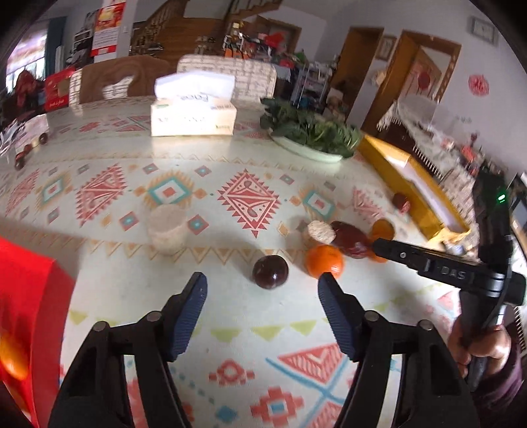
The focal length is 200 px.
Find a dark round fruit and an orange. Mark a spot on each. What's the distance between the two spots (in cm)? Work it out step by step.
Dark round fruit: at (271, 269), depth ≈ 14.7 cm
Orange: at (322, 259), depth ≈ 16.2 cm
Difference across the image ≈ 4.4 cm
Depth difference = 16.2 - 14.7 = 1.5 cm
Straight-line distance = √(difference across the image² + depth difference²) = √(4.4² + 1.5²) = 4.6 cm
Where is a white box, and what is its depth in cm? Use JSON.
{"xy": [187, 115], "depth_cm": 26.5}
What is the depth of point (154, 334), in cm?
5.9
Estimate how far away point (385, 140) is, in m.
1.461
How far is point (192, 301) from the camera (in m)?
0.087
